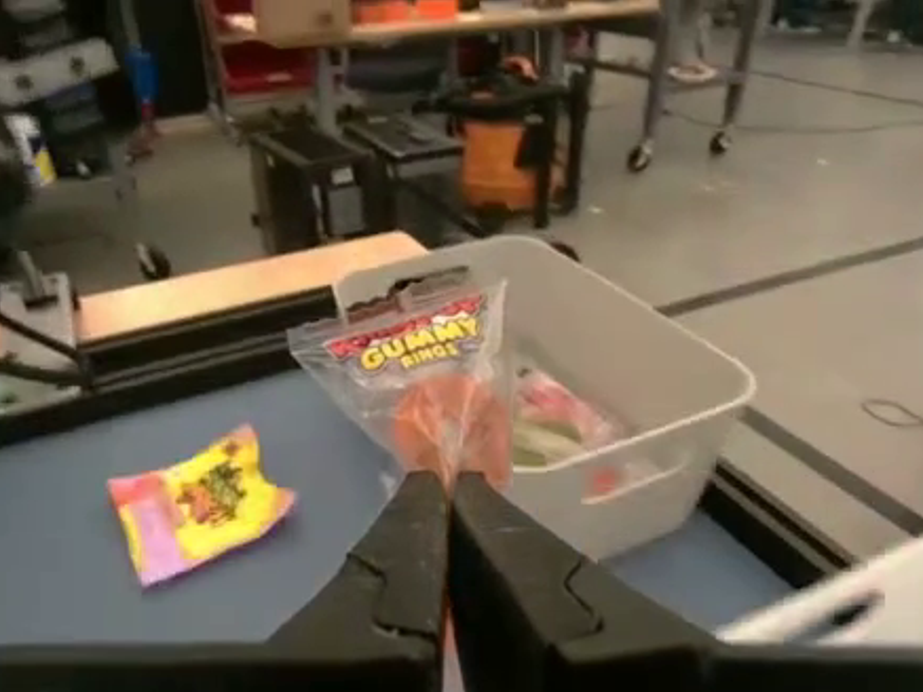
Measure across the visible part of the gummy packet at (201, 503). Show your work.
Real span ~ 7.2 cm
Opposite edges: (125, 534), (264, 478)
Apparent span = sqrt((264 - 125)**2 + (534 - 478)**2) = 150 px
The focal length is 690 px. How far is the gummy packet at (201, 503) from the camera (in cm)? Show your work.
Depth = focal length * real span / apparent span = 690 * 7.2 / 150 = 33.1 cm
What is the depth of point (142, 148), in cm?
380.5
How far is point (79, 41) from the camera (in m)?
0.241
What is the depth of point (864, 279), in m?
2.331
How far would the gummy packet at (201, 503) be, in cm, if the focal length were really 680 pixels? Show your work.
Depth = focal length * real span / apparent span = 680 * 7.2 / 150 = 32.6 cm
